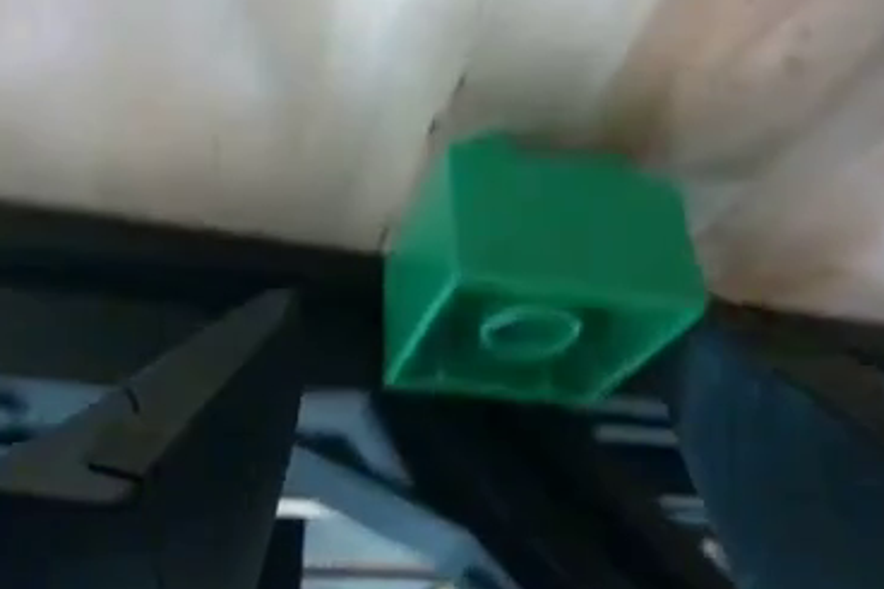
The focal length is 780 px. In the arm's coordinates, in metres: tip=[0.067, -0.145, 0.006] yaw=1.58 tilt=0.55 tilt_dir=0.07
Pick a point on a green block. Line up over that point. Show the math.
Green block: pixel (541, 272)
Spot straight below the gripper: (475, 327)
Error right in the picture ≈ 0.005 m
Error up in the picture ≈ 0.026 m
Picture right, in the arm's axes = (cos(yaw), sin(yaw)) = (cos(1.58), sin(1.58)) = (-0.009, 1.000)
Picture up, in the arm's axes = (-sin(yaw), cos(yaw)) = (-1.000, -0.009)
Move = error right × picture right + error up × picture up = 0.005 × (-0.009, 1.000) + 0.026 × (-1.000, -0.009) = (-0.026, 0.005) m
Goal = tip + move = (0.067, -0.145) + (-0.026, 0.005) = (0.041, -0.140) m
Distance to move = √((-0.026)² + 0.005²) = 0.026 m
Lined up before the move (within 0.02 m)? 0.026 ≥ 0.02, so no
